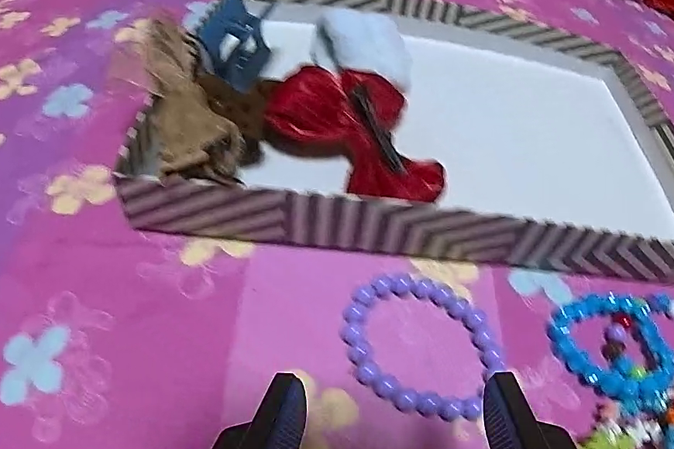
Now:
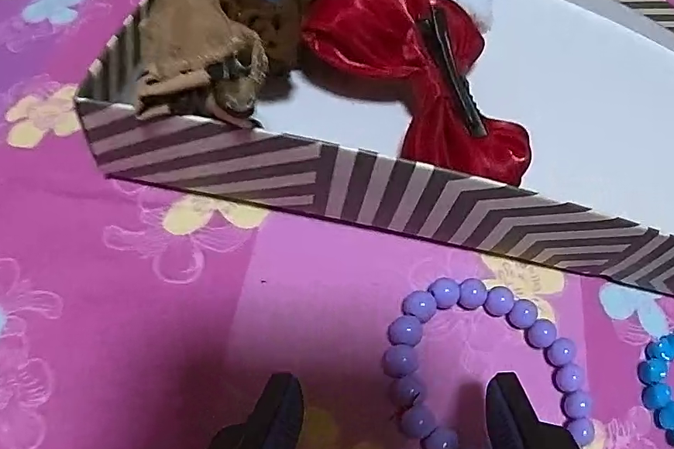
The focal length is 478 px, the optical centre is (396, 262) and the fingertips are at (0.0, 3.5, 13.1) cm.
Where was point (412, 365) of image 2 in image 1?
[361, 335]
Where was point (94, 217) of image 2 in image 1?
[128, 259]
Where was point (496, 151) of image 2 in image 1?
[415, 184]
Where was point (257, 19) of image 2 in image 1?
[232, 109]
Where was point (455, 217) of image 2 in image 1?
[388, 233]
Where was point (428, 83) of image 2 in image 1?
[360, 140]
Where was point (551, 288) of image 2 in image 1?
[467, 276]
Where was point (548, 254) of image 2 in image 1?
[460, 250]
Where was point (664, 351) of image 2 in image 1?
[568, 314]
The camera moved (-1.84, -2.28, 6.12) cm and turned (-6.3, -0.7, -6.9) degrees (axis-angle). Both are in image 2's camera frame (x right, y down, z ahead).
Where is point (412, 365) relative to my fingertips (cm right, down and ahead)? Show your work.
Match in image 1: (361, 335)
Lens distortion: small
With the camera's turn undone = (361, 335) rotated by (6.3, 0.7, 6.9) degrees = (362, 278)
Disparity in y = 278 - 365 = -87 px
Pixels from centre = 278 - 262 = 16 px
Depth = (focal length * move down - pixels from centre * move ahead) / disparity = (478 * (-2.28) - 16 * 6.12) / (-87) = (-1089.84 - 97.92) / (-87) = -1187.76 / (-87) = 13.7 cm
Right of the camera = (x - centre x) * depth / focal length = (412 - 396) * 13.7 / 478 = 0.5 cm
Down from the camera = (y - centre y) * depth / focal length = (365 - 262) * 13.7 / 478 = 3.0 cm
Offset = (right, down, depth) - fingertips = (0.5, 3.0, 13.7) - (0.0, 3.5, 13.1) = (0.5, -0.5, 0.6) cm
Between the fingers? maybe
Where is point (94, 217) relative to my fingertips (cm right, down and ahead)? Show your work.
Match in image 1: (128, 259)
Lens distortion: too large to triangulate
Estimated depth ~ 13.6 cm
Right of the camera ~ -10.1 cm
Down from the camera ~ -1.5 cm
Offset = (right, down, depth) - fingertips = (-10.1, -1.5, 13.6) - (0.0, 3.5, 13.1) = (-10.1, -5.0, 0.5) cm
Between the fingers? no
